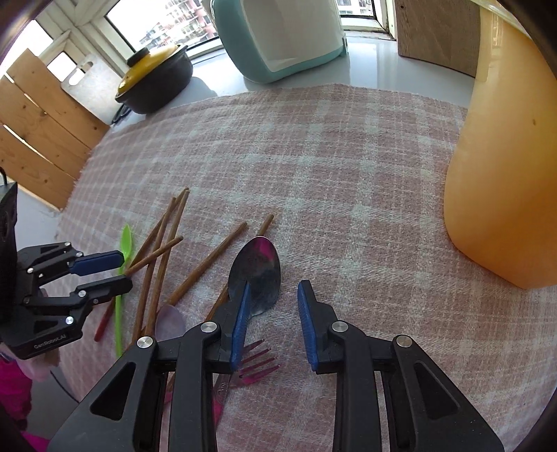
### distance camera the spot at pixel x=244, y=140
around 190 millimeters

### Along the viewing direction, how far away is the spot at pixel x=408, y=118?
around 146 millimeters

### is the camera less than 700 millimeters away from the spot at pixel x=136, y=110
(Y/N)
Y

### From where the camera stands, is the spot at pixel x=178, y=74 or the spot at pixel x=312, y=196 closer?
the spot at pixel x=312, y=196

